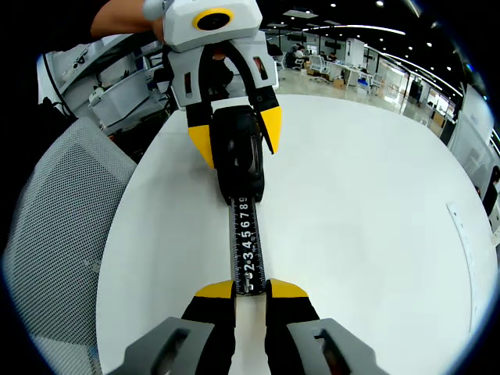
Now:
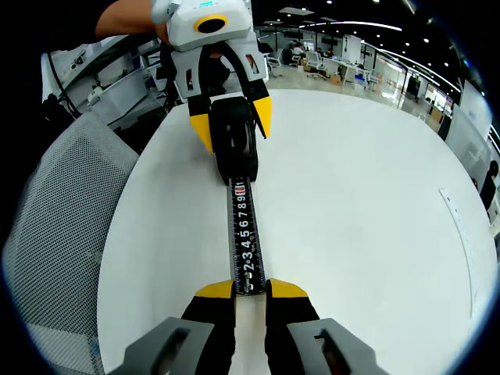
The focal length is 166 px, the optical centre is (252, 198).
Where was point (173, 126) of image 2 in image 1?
[172, 133]
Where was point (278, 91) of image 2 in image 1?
[283, 97]
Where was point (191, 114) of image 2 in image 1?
[190, 125]
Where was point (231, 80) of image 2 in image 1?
[235, 82]
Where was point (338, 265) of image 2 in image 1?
[343, 290]
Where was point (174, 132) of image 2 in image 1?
[174, 139]
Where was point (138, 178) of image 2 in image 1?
[136, 189]
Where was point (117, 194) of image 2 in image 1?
[114, 203]
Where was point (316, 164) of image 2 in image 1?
[324, 179]
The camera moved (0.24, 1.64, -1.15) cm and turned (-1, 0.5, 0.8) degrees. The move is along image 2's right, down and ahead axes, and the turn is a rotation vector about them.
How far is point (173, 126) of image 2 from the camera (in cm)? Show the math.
Same point in image 1: (172, 133)
Lens distortion: too large to triangulate
Depth ≈ 31.6 cm
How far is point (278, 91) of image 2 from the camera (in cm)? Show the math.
Same point in image 1: (283, 97)
Lens distortion: too large to triangulate
Depth ≈ 41.2 cm
